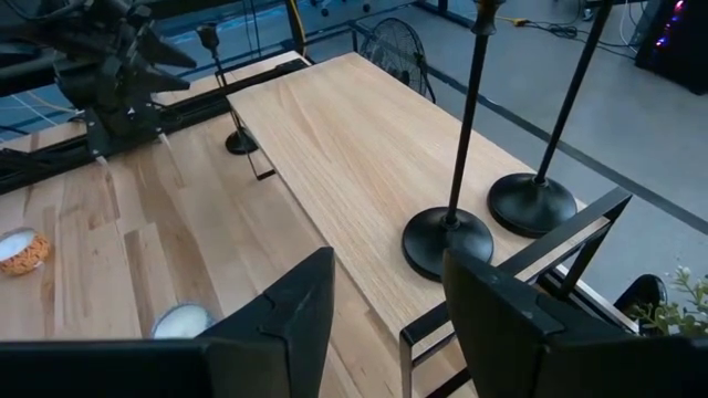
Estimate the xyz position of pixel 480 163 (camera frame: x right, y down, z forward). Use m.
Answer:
(0.116, -0.036, 0.348)

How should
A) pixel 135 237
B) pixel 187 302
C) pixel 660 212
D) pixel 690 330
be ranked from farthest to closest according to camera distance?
1. pixel 660 212
2. pixel 135 237
3. pixel 187 302
4. pixel 690 330

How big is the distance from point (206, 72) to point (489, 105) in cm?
213.7

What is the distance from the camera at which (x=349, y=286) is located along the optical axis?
43.6cm

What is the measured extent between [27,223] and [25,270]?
11.5 centimetres

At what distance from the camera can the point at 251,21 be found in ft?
11.32

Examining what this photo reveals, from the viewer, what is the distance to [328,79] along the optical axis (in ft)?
1.59

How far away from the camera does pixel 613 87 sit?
2.21 meters

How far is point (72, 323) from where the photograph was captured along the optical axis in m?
0.42

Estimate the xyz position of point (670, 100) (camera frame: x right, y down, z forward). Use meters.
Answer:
(1.805, -0.588, 2.075)

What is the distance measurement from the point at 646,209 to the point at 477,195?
1653mm

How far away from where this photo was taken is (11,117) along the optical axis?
7.781 feet

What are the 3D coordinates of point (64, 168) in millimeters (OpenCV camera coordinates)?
(-524, -57, 627)

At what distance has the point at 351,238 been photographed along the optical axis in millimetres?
297

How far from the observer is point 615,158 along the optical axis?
69.80 inches

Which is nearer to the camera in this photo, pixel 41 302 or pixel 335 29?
pixel 41 302

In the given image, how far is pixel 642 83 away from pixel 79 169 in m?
2.84

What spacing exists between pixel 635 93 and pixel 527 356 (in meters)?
2.73

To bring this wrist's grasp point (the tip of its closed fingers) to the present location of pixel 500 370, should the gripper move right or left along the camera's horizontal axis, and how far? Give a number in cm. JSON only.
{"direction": "right", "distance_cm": 1.8}

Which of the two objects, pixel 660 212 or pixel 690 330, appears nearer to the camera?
pixel 690 330

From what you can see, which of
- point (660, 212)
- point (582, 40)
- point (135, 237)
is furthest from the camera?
point (582, 40)

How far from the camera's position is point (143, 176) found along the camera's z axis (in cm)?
60.9

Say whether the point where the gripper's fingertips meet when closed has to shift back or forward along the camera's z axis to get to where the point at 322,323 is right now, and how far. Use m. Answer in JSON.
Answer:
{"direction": "back", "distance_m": 0.024}

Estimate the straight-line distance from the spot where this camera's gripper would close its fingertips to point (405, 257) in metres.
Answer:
0.17

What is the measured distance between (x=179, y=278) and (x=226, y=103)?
401 mm

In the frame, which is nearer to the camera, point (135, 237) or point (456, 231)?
point (456, 231)

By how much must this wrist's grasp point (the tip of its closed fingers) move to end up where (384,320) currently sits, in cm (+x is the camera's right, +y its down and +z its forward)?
(0.5, 6.4, 13.8)
